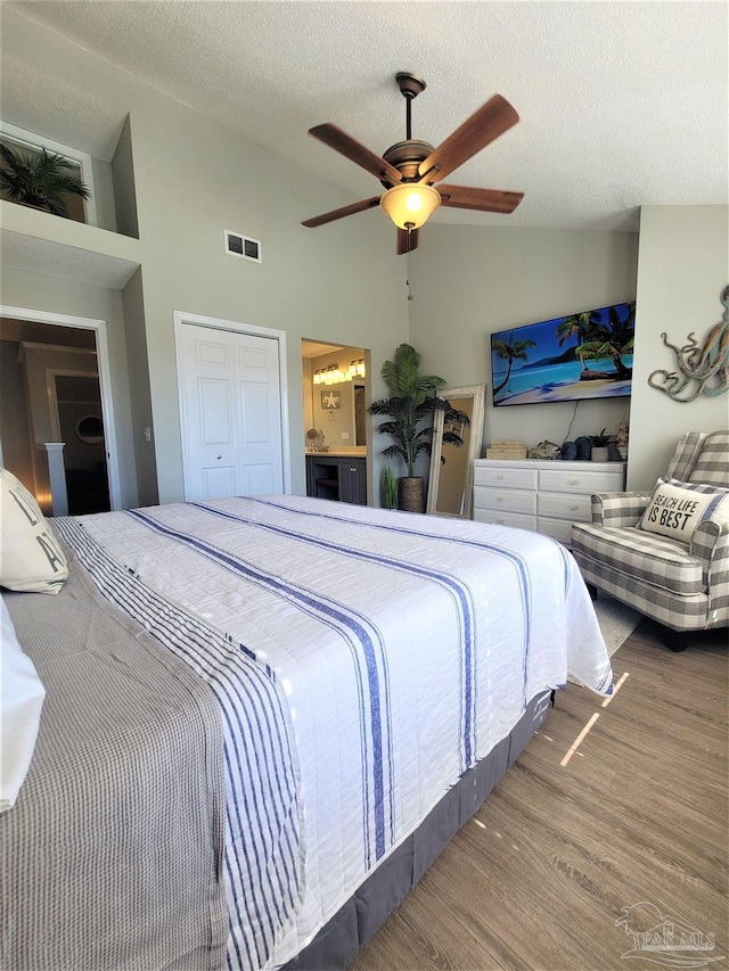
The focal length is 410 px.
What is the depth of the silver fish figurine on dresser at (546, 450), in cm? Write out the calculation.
Endpoints: (527, 449), (561, 451)
Actual span: about 34.0 cm
Span in the image = sqrt((561 - 527)^2 + (451 - 449)^2) = 34 px
Depth = focal length * actual span / span in the image = 410 * 34.0 / 34 = 410.0 cm
